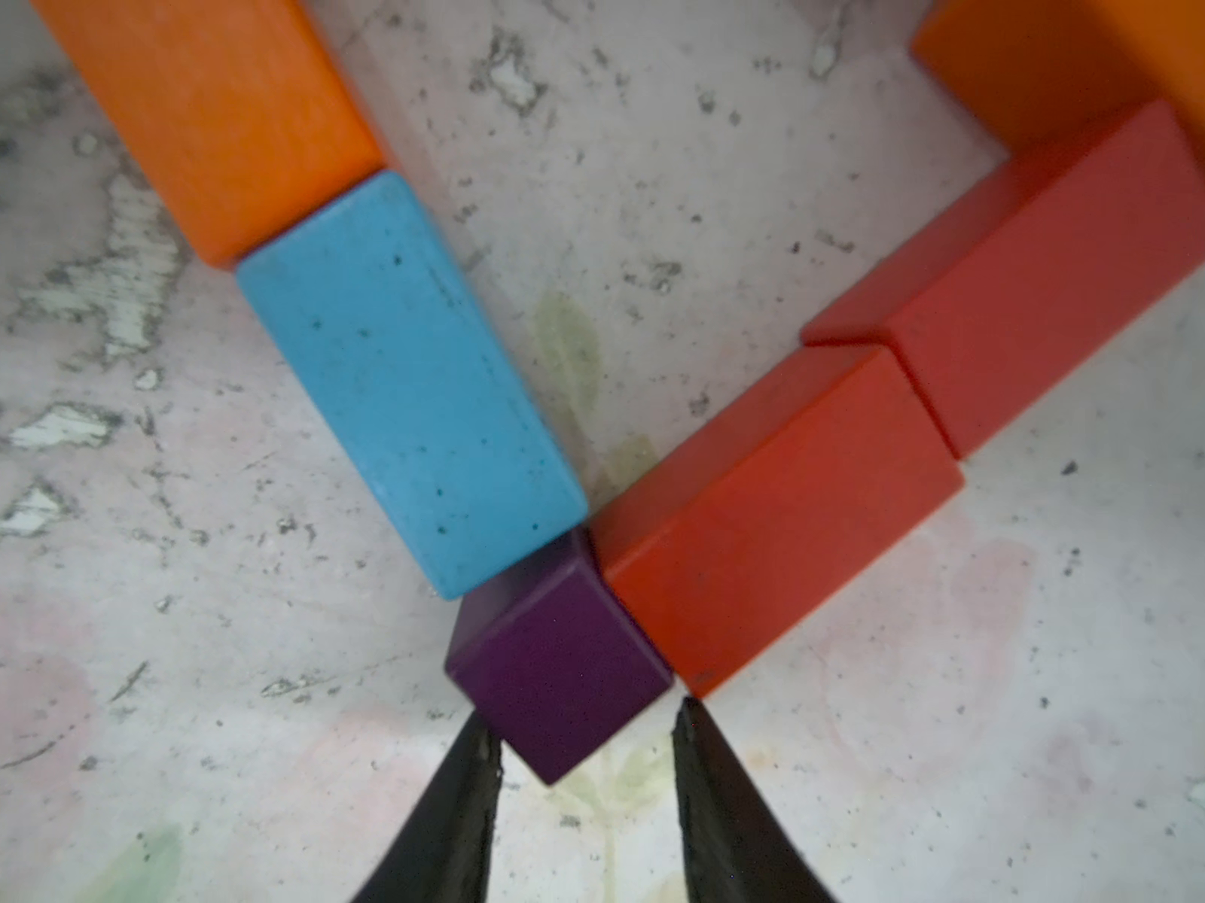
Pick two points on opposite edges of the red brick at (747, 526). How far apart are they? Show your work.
True size: about 5.8 cm
Edges: (635, 618), (912, 394)
Size in the image = sqrt((912 - 635)^2 + (618 - 394)^2) = 356 px
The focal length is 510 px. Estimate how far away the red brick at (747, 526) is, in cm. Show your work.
Distance from the camera = focal length * true size / size in the image = 510 * 5.8 / 356 = 8.3 cm
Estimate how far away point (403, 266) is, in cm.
7.5
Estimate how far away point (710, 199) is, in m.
0.105
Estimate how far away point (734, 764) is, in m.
0.077
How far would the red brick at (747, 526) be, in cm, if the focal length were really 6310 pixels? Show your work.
Distance from the camera = focal length * true size / size in the image = 6310 * 5.8 / 356 = 102.8 cm
